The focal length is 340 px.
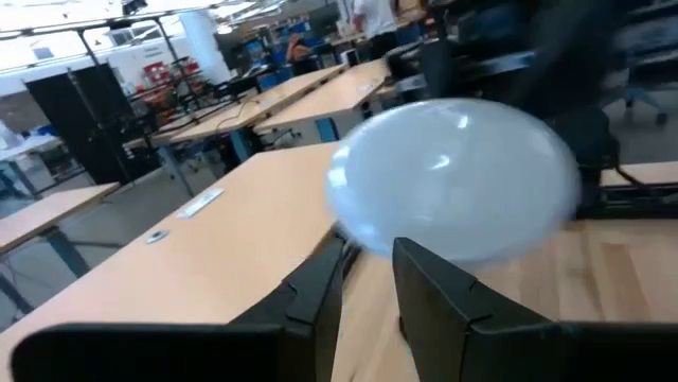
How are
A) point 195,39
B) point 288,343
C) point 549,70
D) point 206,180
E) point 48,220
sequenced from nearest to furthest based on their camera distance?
point 288,343 < point 549,70 < point 48,220 < point 206,180 < point 195,39

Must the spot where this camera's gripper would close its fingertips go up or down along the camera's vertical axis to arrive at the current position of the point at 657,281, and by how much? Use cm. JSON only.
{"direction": "down", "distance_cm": 8.7}

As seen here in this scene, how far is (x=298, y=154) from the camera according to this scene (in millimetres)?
1345

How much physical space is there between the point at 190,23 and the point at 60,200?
333.8 centimetres

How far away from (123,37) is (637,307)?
5.13m

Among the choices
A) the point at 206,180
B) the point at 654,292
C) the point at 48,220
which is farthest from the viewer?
the point at 206,180

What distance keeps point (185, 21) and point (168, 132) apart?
2.36 m

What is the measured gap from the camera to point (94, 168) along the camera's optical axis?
3262 mm

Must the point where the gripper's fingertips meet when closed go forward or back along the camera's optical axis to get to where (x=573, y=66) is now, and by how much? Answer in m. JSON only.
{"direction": "forward", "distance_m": 0.065}

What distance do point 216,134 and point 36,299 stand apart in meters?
1.74

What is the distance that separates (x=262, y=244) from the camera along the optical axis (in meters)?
0.81

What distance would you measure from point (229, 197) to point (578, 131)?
0.99 m

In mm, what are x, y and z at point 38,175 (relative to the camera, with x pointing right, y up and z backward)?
(-3199, 189, -3586)

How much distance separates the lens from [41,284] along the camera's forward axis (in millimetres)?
2526

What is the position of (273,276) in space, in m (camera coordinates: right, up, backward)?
(-0.134, -0.164, -0.681)

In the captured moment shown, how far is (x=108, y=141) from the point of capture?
10.896ft

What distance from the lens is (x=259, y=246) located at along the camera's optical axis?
31.59 inches

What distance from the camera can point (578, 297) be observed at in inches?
16.59

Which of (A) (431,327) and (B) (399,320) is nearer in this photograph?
(A) (431,327)

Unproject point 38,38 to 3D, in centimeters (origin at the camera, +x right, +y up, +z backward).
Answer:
(-336.3, 171.9, -377.7)

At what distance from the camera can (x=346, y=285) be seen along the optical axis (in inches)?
22.54

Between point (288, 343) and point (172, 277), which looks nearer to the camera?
point (288, 343)

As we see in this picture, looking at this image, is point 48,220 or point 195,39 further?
point 195,39

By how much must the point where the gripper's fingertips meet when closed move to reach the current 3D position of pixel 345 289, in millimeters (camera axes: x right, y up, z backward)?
(-2, -138, -456)

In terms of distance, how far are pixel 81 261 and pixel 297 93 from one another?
1.80 m

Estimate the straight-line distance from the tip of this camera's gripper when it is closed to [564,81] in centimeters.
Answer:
14.9

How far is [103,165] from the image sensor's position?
129.87 inches
